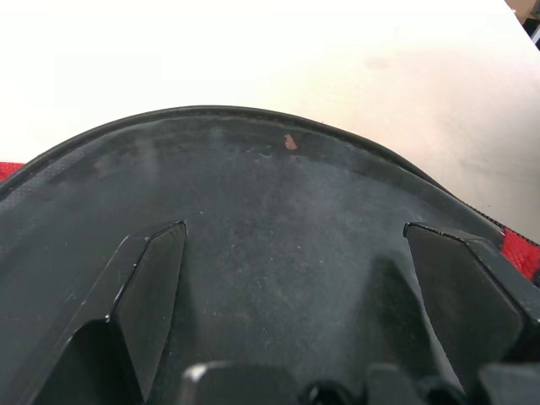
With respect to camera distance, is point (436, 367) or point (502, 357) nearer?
point (502, 357)

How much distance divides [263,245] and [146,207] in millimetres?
44

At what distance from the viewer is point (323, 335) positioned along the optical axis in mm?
92

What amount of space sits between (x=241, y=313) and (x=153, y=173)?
6.5 cm

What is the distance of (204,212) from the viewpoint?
0.117 m

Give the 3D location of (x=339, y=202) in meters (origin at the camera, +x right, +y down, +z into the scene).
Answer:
(0.026, -0.001, 0.124)

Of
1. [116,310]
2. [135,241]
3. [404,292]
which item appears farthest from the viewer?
[404,292]

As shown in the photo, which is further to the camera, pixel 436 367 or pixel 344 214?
pixel 344 214

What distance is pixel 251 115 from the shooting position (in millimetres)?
149

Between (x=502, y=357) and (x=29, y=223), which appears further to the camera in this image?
(x=29, y=223)

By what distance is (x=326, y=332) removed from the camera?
0.093 meters

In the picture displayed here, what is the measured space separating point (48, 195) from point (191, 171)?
0.049 m

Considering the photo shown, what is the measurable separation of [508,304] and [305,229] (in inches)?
2.48

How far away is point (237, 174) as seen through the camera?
13.0 cm

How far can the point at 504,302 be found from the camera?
0.206 ft

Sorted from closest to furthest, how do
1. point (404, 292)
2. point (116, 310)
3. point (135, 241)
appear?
1. point (116, 310)
2. point (135, 241)
3. point (404, 292)

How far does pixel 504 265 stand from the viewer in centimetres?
6.9

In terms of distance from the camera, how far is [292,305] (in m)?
0.097

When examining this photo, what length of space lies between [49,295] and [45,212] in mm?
31

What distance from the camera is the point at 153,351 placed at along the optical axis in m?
0.074

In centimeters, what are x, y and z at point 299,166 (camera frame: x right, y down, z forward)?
(1.2, -1.6, 13.4)

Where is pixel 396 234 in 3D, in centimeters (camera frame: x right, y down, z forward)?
(4.4, 1.0, 11.5)

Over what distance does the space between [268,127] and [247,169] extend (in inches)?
1.00
